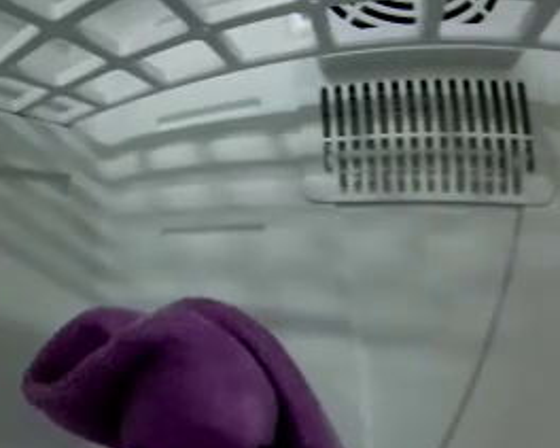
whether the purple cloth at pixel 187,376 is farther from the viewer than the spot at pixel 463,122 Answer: No
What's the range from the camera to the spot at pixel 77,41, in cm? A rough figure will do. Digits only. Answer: 9
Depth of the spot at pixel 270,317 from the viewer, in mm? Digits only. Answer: 145
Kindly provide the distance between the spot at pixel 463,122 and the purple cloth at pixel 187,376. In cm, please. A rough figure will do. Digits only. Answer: 14
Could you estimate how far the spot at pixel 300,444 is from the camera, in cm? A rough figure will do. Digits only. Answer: 8
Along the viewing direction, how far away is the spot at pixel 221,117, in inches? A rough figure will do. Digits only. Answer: 6
